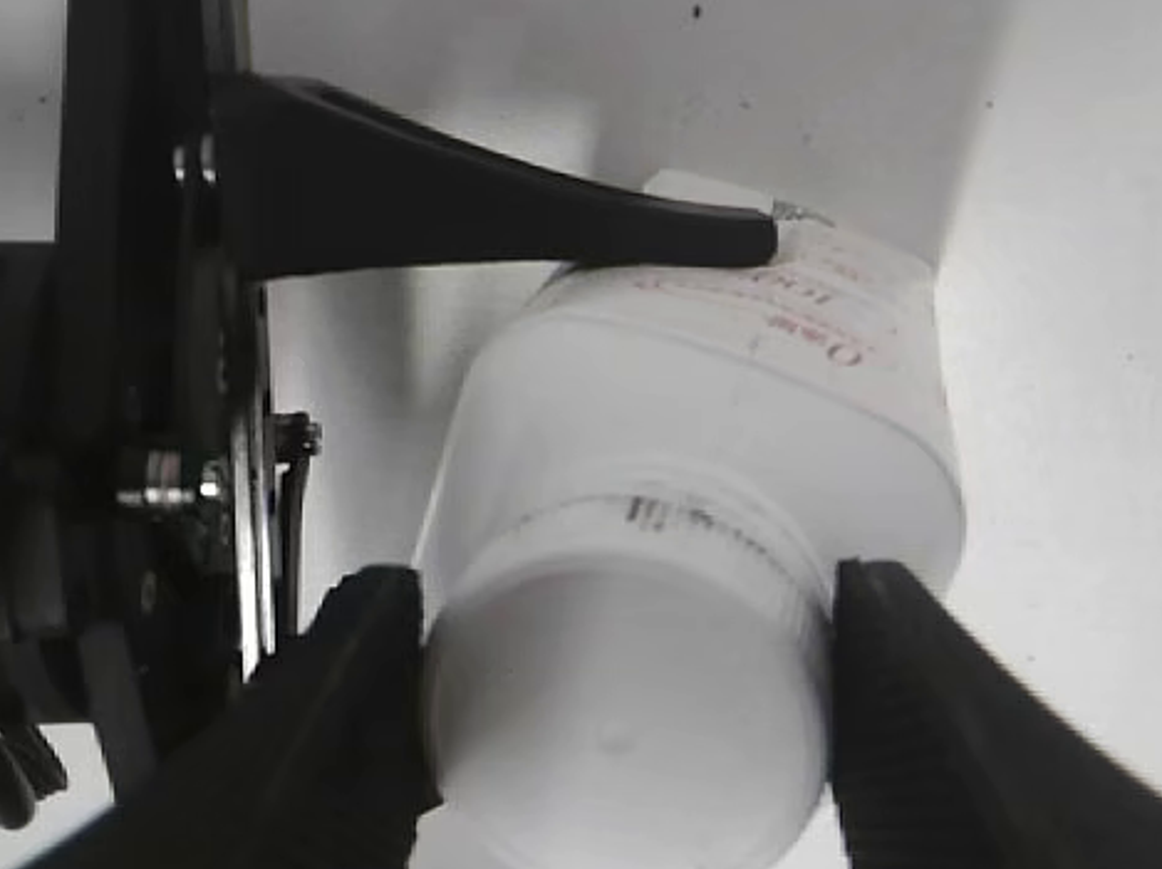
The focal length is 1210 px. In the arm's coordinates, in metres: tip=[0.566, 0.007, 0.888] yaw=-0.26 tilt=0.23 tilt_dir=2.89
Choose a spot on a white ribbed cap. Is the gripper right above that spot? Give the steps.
White ribbed cap: pixel (625, 691)
Spot straight below the gripper: (632, 655)
Offset right in the image ≈ 0.003 m
Offset up in the image ≈ 0.008 m (measured in the arm's xy plane; from this camera angle, the point appears below the landing spot)
Image right, in the arm's axes = (cos(yaw), sin(yaw)) = (cos(-0.26), sin(-0.26)) = (0.966, -0.257)
Image up, in the arm's axes = (-sin(yaw), cos(yaw)) = (0.257, 0.966)
Move = offset right × image right + offset up × image up = 0.003 × (0.966, -0.257) + 0.008 × (0.257, 0.966) = (0.005, 0.007) m
Target = tip + move = (0.566, 0.007) + (0.005, 0.007) = (0.571, 0.014) m
Distance to move = √(0.005² + 0.007²) = 0.009 m
Lined up (within 0.02 m)? 0.009 < 0.02, so yes
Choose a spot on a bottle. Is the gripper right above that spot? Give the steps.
Bottle: pixel (680, 439)
Spot straight below the gripper: (632, 655)
Offset right in the image ≈ 0.004 m
Offset up in the image ≈ 0.021 m
Image right, in the arm's axes = (cos(yaw), sin(yaw)) = (cos(-0.26), sin(-0.26)) = (0.966, -0.257)
Image up, in the arm's axes = (-sin(yaw), cos(yaw)) = (0.257, 0.966)
Move = offset right × image right + offset up × image up = 0.004 × (0.966, -0.257) + 0.021 × (0.257, 0.966) = (0.009, 0.019) m
Target = tip + move = (0.566, 0.007) + (0.009, 0.019) = (0.575, 0.026) m
Distance to move = √(0.009² + 0.019²) = 0.021 m
Lined up (within 0.02 m)? 0.021 ≥ 0.02, so no
